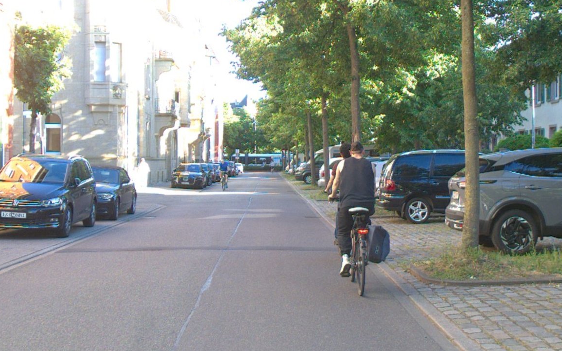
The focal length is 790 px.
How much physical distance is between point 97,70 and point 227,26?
70.2ft

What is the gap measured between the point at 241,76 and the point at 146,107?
2709cm

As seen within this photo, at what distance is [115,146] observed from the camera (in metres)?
41.1

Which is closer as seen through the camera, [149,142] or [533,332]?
[533,332]

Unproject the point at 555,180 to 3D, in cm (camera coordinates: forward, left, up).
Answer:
(1233, -431, -7)

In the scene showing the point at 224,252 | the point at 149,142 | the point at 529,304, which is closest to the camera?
the point at 529,304

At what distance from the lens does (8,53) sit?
23.8m

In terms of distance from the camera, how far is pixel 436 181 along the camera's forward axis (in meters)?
19.6

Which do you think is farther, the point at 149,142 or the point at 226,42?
the point at 149,142

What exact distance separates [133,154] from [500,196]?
36159 millimetres

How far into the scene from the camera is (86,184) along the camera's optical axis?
706 inches

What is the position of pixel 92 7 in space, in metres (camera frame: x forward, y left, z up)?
(40.58, 9.72, 8.28)

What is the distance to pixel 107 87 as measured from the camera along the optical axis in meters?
40.7

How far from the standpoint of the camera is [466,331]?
709 cm

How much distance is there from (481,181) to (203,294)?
4.08 m

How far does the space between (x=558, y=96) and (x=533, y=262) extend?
35617 millimetres

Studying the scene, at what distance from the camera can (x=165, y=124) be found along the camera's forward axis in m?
52.6

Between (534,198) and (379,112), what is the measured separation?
101 feet

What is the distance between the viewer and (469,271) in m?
9.92

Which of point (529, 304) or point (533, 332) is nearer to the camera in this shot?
point (533, 332)

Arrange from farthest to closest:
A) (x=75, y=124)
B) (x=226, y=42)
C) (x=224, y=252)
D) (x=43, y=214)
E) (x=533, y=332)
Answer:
(x=75, y=124) → (x=226, y=42) → (x=43, y=214) → (x=224, y=252) → (x=533, y=332)

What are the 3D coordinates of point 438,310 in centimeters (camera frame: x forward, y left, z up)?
(807, -161, -131)

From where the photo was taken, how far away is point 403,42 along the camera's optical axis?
2108cm
